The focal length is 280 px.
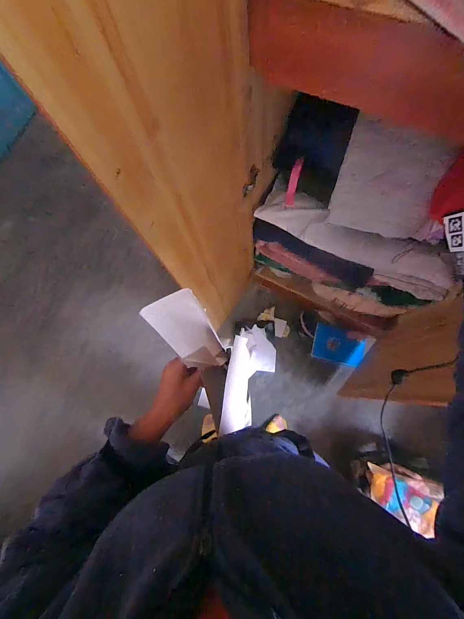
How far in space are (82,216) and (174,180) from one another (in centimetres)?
18.3

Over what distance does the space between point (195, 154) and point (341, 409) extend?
1.170 metres

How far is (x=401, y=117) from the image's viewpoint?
67.9cm

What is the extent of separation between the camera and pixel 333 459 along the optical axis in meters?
1.219

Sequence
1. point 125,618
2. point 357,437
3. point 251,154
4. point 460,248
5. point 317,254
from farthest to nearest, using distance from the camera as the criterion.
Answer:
point 357,437
point 317,254
point 251,154
point 460,248
point 125,618

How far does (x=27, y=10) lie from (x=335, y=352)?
132.5cm

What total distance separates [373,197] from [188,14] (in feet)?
2.045

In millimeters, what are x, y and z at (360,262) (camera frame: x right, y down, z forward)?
(422, -153, 925)

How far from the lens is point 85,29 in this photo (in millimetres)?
268

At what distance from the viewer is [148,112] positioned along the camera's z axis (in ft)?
1.243

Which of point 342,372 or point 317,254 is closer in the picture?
point 317,254

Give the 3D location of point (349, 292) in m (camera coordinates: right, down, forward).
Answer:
(0.459, -0.067, 1.100)

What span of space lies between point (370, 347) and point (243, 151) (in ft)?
3.238

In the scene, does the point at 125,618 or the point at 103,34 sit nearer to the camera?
the point at 125,618

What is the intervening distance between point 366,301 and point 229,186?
71.0cm

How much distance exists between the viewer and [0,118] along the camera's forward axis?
0.875 feet

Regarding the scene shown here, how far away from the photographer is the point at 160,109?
0.394 m

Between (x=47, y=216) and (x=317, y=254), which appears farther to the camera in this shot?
(x=317, y=254)

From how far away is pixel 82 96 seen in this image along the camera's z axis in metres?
0.294

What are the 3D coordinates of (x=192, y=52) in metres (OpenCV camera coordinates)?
(-0.055, -0.353, 0.388)

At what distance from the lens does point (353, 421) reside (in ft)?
4.022

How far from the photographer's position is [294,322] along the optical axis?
53.27 inches

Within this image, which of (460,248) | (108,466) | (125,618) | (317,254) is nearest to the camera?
(125,618)
